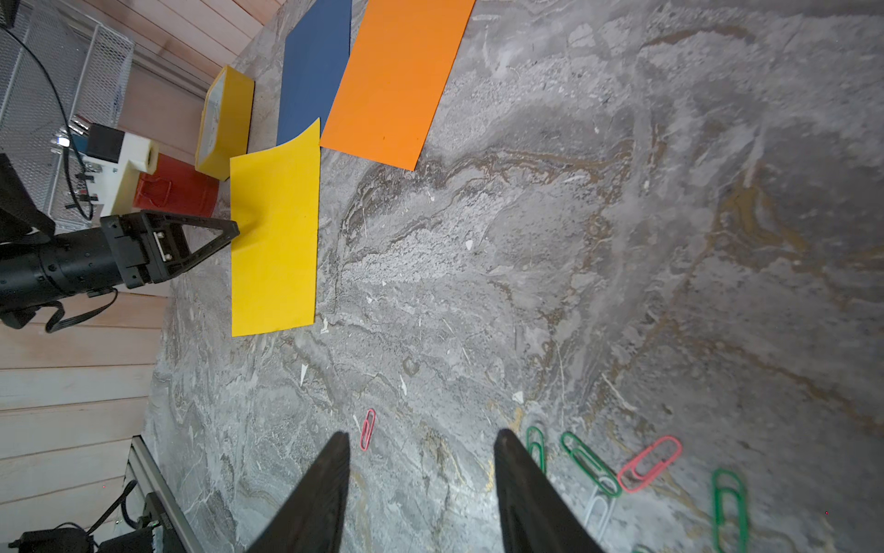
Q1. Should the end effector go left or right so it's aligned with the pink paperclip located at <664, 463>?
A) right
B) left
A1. A

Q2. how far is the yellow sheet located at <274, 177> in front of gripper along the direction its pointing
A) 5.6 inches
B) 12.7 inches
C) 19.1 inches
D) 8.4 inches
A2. B

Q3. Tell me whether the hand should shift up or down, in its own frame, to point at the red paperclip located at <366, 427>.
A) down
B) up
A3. A

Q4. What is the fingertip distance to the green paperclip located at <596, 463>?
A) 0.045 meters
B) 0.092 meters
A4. B

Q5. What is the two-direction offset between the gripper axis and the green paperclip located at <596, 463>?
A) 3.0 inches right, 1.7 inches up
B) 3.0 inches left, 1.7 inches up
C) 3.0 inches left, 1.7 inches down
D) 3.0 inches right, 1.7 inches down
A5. D

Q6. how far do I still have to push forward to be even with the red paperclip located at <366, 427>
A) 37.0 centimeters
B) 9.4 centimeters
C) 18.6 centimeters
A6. B

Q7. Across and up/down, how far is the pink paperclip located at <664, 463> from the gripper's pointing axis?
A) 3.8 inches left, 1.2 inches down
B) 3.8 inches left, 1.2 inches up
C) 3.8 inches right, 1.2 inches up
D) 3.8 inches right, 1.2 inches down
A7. D

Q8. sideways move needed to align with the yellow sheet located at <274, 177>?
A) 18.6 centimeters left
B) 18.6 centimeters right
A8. A

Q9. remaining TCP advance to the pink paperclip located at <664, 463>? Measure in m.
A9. 0.017 meters

